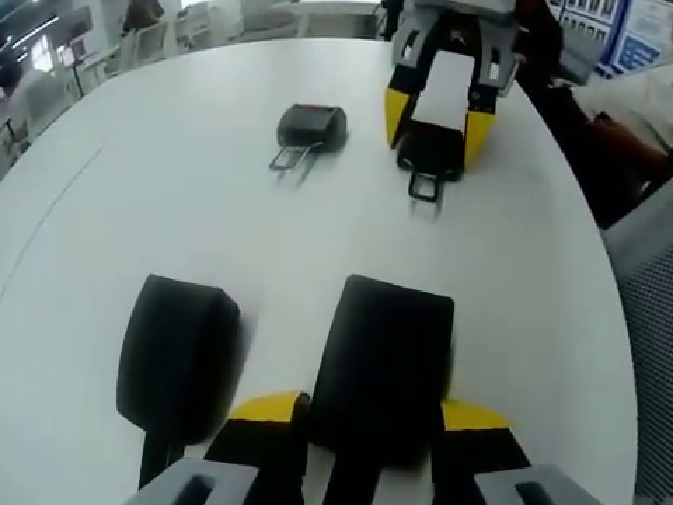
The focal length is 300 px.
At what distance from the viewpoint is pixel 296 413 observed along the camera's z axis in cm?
9.2

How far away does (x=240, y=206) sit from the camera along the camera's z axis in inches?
7.78

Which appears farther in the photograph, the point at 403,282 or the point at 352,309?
the point at 403,282

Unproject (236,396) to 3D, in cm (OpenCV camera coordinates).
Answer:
(-4.8, 6.7, 12.3)

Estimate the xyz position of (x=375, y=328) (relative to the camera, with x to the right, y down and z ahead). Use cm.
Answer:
(1.4, 2.9, 10.9)

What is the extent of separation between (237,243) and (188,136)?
0.175m

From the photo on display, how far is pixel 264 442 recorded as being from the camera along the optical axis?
7.4 cm

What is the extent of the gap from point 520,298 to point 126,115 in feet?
1.784

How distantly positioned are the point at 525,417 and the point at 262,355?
134mm

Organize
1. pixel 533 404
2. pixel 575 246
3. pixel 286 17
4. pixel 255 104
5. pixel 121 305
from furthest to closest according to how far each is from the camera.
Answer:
pixel 286 17 > pixel 255 104 > pixel 575 246 > pixel 121 305 > pixel 533 404

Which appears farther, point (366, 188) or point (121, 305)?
point (366, 188)

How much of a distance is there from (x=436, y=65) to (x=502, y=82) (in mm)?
305

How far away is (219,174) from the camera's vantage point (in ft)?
0.728

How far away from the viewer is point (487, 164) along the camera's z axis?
227mm

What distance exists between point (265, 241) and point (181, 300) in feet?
0.226

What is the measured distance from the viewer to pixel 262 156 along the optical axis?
23.5 centimetres

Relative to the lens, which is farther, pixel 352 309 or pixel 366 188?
pixel 366 188

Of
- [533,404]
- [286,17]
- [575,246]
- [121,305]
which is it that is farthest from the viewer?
[286,17]

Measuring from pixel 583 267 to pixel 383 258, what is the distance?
0.151 metres

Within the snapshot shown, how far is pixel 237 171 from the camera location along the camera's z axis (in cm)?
22.3

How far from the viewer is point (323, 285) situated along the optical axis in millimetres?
159

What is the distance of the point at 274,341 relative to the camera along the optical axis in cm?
14.0

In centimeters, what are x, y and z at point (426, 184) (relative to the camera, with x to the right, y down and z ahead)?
(6.5, -5.0, 20.7)
